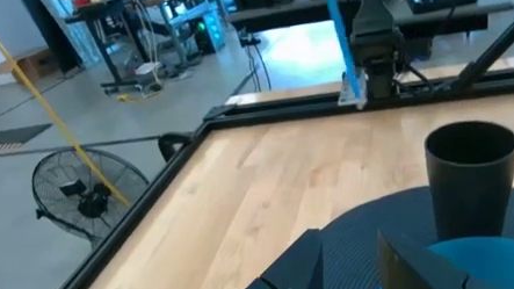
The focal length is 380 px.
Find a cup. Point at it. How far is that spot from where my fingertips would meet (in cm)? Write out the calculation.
Where the fingertips would meet: at (346, 241), depth ~ 11.0 cm
Cup: at (472, 146), depth ~ 35.2 cm
Ahead = object depth - fingertip depth = 35.2 - 11.0 = 24.2 cm
Right of the fingertips ~ 14.1 cm
Down from the fingertips ~ -4.7 cm
Straight-line distance = sqrt(ahead**2 + right**2 + down**2) = sqrt(24.2**2 + 14.1**2 + (-4.7)**2) = 28.4 cm
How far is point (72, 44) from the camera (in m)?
5.379
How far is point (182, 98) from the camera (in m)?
3.777
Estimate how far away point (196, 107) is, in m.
3.503
